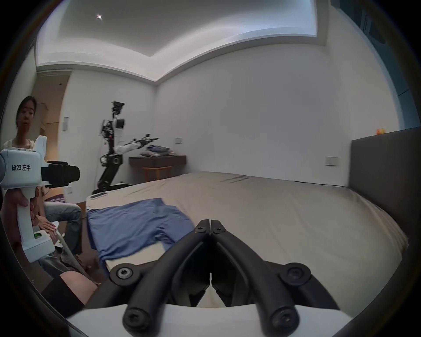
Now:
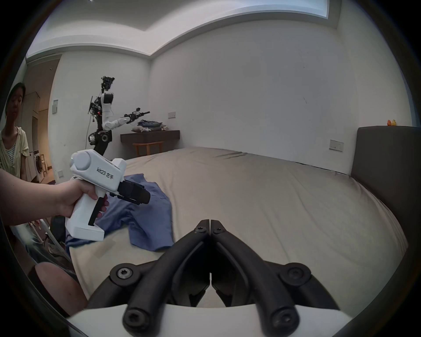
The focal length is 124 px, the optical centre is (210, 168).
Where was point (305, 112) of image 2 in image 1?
[301, 134]
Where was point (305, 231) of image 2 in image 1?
[298, 237]
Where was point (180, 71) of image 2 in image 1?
[185, 99]
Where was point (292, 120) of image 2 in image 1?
[289, 142]
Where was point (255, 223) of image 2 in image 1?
[260, 234]
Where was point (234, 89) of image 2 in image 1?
[235, 117]
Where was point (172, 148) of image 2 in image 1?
[180, 173]
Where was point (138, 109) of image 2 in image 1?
[148, 135]
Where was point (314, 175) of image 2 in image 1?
[311, 191]
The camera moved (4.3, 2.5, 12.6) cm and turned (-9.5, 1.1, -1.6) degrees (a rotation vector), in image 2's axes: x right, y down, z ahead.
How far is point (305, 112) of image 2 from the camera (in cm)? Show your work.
Match in image 1: (301, 134)
Lens distortion: too large to triangulate
Depth: about 89.4 cm
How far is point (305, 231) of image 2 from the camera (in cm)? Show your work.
Match in image 1: (298, 237)
Lens distortion: too large to triangulate
Depth: about 25.7 cm
